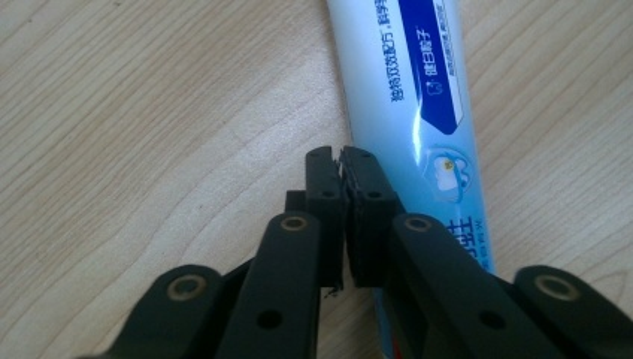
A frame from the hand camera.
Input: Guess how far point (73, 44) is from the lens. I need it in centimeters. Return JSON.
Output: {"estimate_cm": 12.9}
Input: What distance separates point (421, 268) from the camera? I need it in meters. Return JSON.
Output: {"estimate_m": 0.061}
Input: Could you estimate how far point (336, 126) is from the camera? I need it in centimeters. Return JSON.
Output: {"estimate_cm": 12.5}
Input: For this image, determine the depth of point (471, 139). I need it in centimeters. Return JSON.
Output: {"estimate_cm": 9.8}
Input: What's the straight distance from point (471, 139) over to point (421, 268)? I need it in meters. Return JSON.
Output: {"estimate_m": 0.054}
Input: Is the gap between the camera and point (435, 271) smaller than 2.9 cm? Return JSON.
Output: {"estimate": false}
